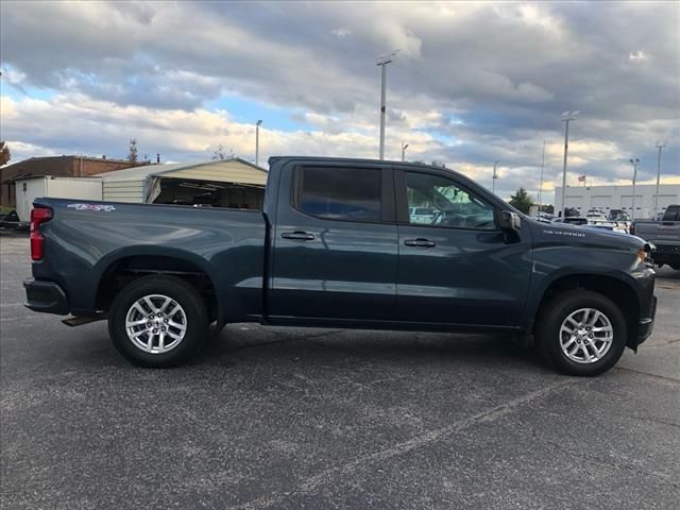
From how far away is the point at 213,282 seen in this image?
5164mm

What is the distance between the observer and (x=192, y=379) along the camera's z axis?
503 centimetres

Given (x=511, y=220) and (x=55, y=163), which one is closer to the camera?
(x=511, y=220)

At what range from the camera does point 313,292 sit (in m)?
5.16

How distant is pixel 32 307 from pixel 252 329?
2509 mm

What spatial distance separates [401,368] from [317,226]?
5.14 ft

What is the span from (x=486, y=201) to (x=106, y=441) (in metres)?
3.61

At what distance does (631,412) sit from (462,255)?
181 cm

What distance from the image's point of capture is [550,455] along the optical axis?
3.72 meters

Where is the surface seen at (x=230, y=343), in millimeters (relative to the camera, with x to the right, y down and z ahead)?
(-1193, 962, 6336)

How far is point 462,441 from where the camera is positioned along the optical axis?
3.89 meters

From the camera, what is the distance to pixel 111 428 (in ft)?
13.0

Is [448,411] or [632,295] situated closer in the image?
[448,411]

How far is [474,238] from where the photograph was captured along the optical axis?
205 inches

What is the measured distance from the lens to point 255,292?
5.16 m

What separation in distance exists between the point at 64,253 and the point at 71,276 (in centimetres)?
22

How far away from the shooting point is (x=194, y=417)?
421 centimetres

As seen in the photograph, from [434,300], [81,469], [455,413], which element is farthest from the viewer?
[434,300]

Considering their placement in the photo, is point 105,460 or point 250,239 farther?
point 250,239

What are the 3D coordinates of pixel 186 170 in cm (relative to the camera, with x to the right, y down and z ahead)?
(-693, -381, 2636)

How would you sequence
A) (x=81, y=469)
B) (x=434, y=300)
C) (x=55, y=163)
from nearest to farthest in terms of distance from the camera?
1. (x=81, y=469)
2. (x=434, y=300)
3. (x=55, y=163)

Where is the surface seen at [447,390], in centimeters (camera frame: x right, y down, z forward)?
(90, 114, 490)

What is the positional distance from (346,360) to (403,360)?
56cm
